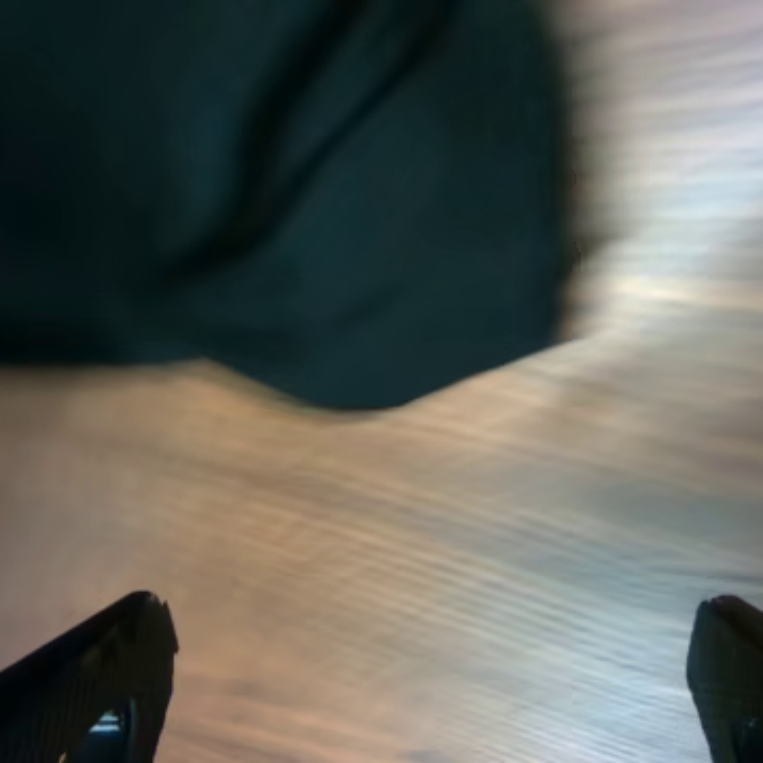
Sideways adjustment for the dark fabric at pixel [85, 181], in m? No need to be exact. 0.13 left
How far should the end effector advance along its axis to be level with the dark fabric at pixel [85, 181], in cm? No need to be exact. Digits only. 19
